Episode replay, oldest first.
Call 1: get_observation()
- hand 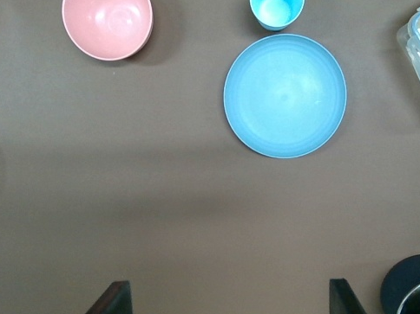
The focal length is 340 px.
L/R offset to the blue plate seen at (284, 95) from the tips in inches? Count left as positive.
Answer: -2.7
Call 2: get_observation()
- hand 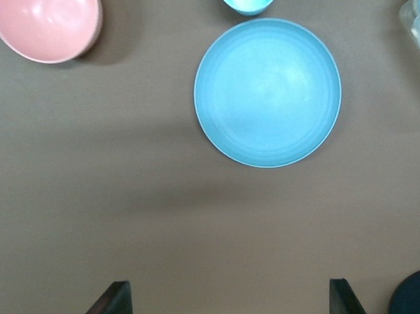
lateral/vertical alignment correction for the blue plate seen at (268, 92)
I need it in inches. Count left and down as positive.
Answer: [-1.4, -4.8]
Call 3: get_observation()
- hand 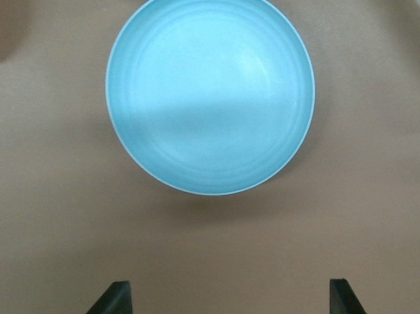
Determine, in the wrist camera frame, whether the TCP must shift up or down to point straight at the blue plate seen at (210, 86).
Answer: up
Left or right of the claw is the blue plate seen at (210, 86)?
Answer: left
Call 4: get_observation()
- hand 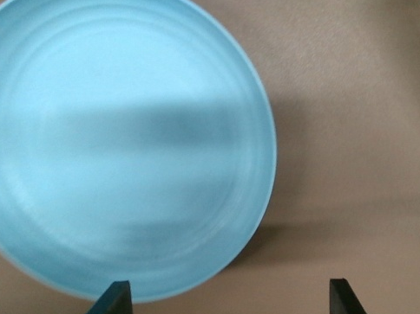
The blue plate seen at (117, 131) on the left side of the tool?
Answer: Yes.
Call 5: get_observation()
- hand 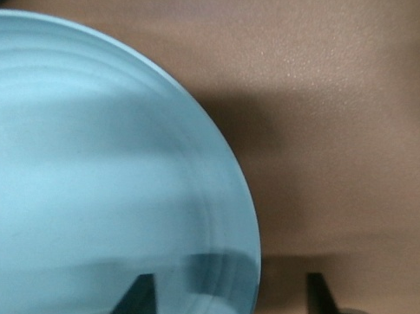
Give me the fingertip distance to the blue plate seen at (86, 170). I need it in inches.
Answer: 3.5
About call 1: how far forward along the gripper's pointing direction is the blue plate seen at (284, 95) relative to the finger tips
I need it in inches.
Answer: 16.4
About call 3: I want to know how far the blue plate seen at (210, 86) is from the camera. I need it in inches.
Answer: 13.4
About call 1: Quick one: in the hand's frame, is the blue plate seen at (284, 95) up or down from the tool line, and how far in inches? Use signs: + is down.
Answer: -4.9
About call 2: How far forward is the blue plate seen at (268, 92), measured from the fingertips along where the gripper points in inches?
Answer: 12.8
